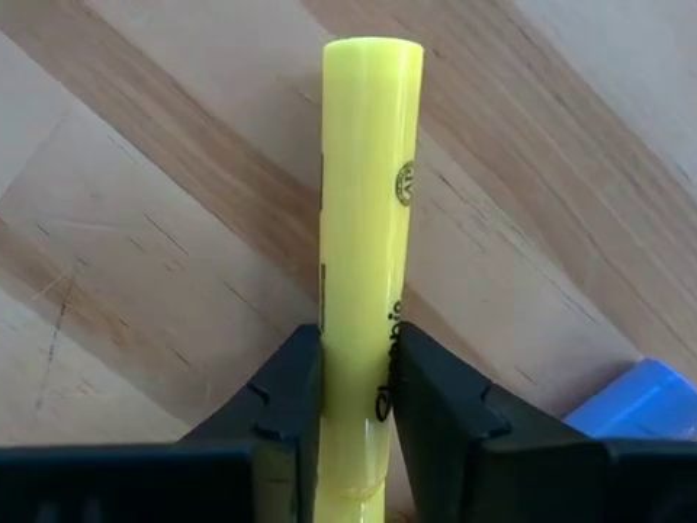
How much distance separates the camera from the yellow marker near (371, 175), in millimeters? 79 mm
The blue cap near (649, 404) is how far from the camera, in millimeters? 101 mm
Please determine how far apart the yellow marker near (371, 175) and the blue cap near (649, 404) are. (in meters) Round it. 0.08 m
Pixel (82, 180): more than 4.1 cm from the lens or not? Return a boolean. true
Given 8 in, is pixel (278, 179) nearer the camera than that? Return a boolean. true
